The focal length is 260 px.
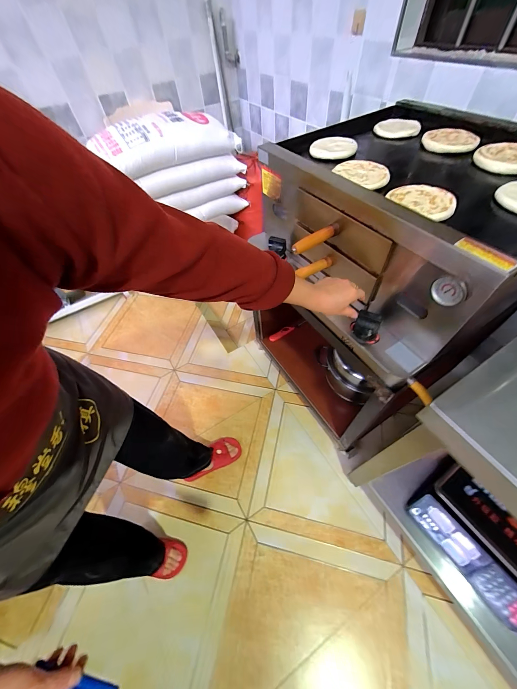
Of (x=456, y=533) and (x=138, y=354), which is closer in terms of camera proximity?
(x=456, y=533)

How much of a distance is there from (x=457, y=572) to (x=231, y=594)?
684mm

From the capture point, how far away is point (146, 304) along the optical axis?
1.627 meters

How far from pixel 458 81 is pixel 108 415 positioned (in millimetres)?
1367

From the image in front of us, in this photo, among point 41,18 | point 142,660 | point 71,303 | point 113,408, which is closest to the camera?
point 113,408

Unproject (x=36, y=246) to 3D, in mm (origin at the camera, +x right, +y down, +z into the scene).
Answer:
(-138, -61, 159)

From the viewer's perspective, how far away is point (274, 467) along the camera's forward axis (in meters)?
1.050

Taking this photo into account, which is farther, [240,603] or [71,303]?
[71,303]

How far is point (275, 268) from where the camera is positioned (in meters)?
0.389

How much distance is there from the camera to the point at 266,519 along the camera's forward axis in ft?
3.131

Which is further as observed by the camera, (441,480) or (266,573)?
(266,573)

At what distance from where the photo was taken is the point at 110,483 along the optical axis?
3.468ft

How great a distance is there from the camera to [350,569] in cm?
86.1

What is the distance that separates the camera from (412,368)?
1.807ft

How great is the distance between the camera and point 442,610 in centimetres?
78.6

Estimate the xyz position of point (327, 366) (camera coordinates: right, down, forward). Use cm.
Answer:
(26.9, 8.7, 100.2)

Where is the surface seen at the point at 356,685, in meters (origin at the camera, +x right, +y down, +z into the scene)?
(0.272, 0.947, 0.709)

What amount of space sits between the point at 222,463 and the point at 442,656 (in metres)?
0.850

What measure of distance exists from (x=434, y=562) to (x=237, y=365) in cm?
101.7

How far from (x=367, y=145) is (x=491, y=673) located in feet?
5.081

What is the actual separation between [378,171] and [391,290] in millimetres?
285

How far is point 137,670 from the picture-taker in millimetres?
777

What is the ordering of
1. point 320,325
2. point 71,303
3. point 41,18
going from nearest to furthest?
point 320,325 < point 41,18 < point 71,303
